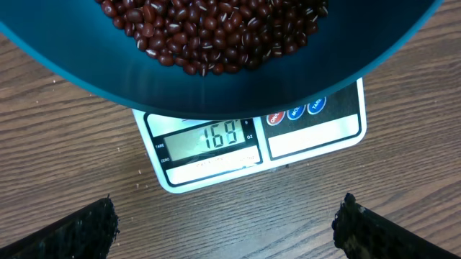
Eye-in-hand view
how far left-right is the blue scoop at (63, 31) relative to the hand Should be 6.1 cm to the left.
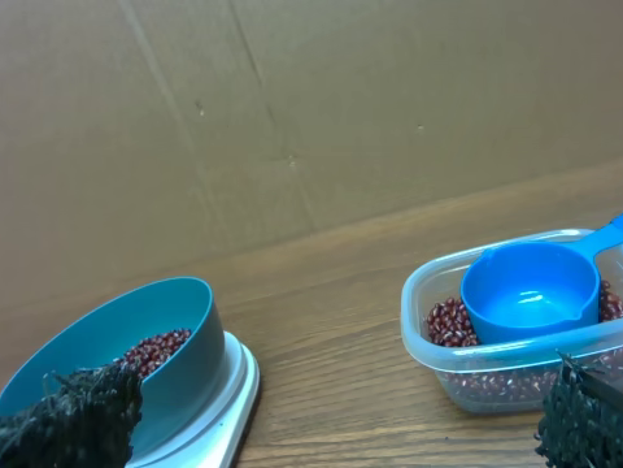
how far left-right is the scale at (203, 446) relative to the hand Should be 10.9 cm to the left.
